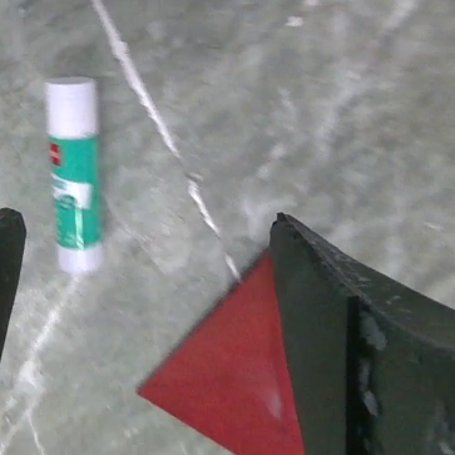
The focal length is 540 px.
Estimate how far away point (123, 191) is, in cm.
24.0
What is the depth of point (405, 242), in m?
0.259
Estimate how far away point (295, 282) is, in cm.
12.1
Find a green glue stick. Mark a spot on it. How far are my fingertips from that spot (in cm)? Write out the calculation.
Where the fingertips would meet: at (146, 221), depth ~ 14.9 cm
Green glue stick: at (69, 90), depth ~ 20.8 cm
Ahead = object depth - fingertip depth = 20.8 - 14.9 = 5.9 cm
Right of the fingertips ~ -3.2 cm
Down from the fingertips ~ -4.3 cm
Distance = sqrt(ahead**2 + right**2 + down**2) = sqrt(5.9**2 + (-3.2)**2 + (-4.3)**2) = 8.0 cm
